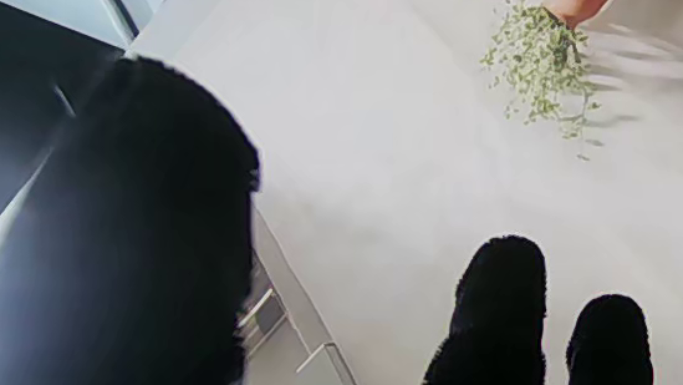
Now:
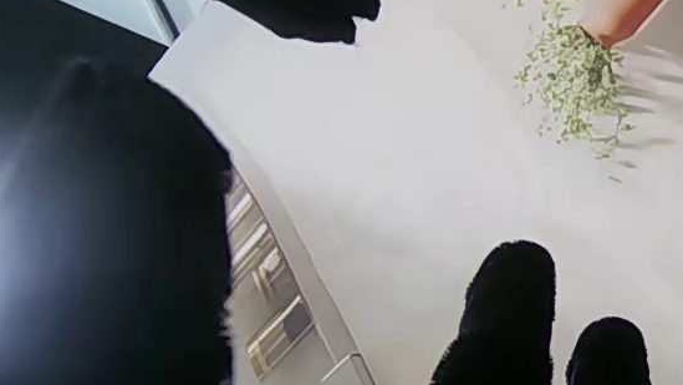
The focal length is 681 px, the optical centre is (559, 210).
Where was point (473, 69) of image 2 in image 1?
[439, 55]
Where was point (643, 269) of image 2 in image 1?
[614, 245]
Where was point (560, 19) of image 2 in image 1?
[524, 1]
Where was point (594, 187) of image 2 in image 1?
[563, 167]
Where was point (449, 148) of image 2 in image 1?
[418, 135]
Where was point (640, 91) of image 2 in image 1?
[605, 69]
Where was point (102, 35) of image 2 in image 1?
[62, 41]
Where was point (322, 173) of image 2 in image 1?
[291, 166]
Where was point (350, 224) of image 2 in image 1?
[321, 215]
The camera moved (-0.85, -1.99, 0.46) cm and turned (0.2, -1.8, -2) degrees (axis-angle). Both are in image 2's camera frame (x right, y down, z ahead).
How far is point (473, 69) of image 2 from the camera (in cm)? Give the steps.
In image 1: (439, 55)
Lens distortion: small
With the camera's turn undone = (439, 55) rotated by (-0.2, 1.8, 2) degrees = (466, 55)
Shift in y = 55 − 69 = -14 px
Pixels from centre = 55 − 210 = -155 px
Depth = (focal length × move down − pixels from centre × move ahead) / shift = (681 × (-1.99) − (-155) × 0.46) / (-14) = (-1355.19 − (-71.3)) / (-14) = -1283.89 / (-14) = 91.7 cm
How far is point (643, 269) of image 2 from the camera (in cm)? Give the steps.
In image 1: (614, 245)
Lens distortion: small
With the camera's turn undone = (614, 245) rotated by (-0.2, 1.8, 2) degrees = (634, 250)
Shift in y = 250 − 269 = -19 px
Pixels from centre = 250 − 210 = 40 px
Depth = (focal length × move down − pixels from centre × move ahead) / shift = (681 × (-1.99) − 40 × 0.46) / (-19) = (-1355.19 − 18.4) / (-19) = -1373.59 / (-19) = 72.3 cm
